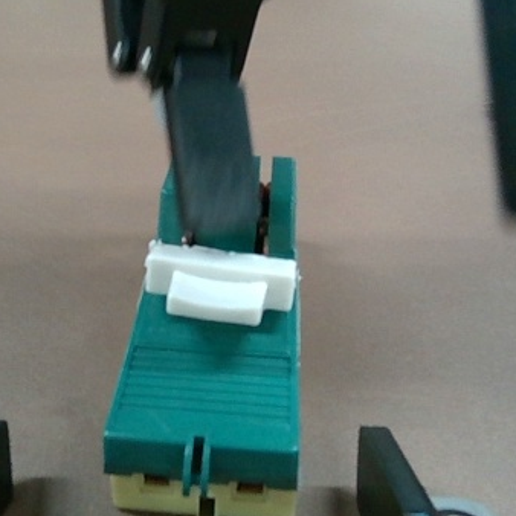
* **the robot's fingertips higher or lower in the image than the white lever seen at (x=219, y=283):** lower
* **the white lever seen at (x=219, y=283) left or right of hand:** right
